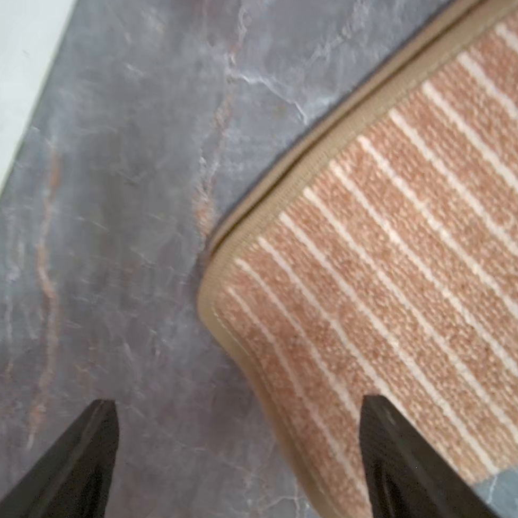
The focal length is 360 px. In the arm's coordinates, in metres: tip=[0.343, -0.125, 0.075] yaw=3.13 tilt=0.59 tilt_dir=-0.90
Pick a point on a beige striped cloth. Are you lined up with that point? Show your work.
Beige striped cloth: at (502, 271)
Going straight down, the gripper lands at: (297, 333)
Offset right in the image ~ 0.073 m
Offset up in the image ~ 0.031 m
Image right, in the arm's axes = (cos(yaw), sin(yaw)) = (cos(3.13), sin(3.13)) = (-1.000, 0.012)
Image up, in the arm's axes = (-sin(yaw), cos(yaw)) = (-0.012, -1.000)
Move = offset right * image right + offset up * image up = 0.073 * (-1.000, 0.012) + 0.031 * (-0.012, -1.000) = (-0.073, -0.030) m
New position = tip + move = (0.343, -0.125) + (-0.073, -0.030) = (0.270, -0.155) m
Distance to move = sqrt((-0.073)**2 + (-0.030)**2) = 0.079 m
Lined up (within 0.02 m)? 0.079 >= 0.02, so no
